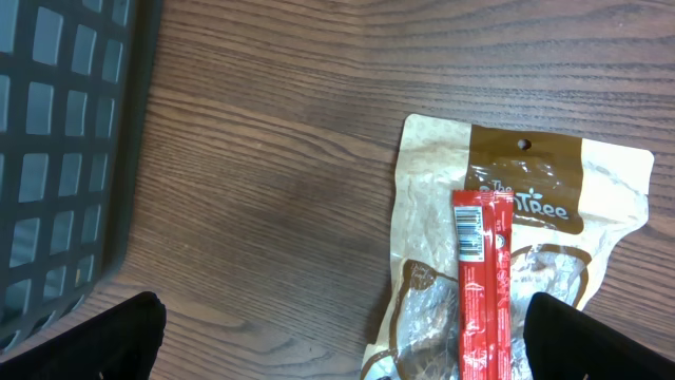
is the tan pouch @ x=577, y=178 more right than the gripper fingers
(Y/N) Y.
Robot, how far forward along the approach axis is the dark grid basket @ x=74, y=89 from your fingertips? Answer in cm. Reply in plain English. The approach depth from the fingertips to the dark grid basket @ x=74, y=89 is about 12.6cm.
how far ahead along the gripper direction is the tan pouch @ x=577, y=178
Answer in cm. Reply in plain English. In the pointing direction, the distance still to close between the jaws and the tan pouch @ x=577, y=178 is 12.2cm.
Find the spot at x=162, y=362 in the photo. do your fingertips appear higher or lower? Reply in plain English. The fingertips are higher in the photo.
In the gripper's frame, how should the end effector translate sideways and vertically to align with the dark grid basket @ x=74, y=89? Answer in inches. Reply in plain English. The in-plane displacement from the gripper axis to the dark grid basket @ x=74, y=89 amounts to 5.9in to the left and 1.6in up.
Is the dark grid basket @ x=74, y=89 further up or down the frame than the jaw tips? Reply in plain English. In the frame, the dark grid basket @ x=74, y=89 appears further up.
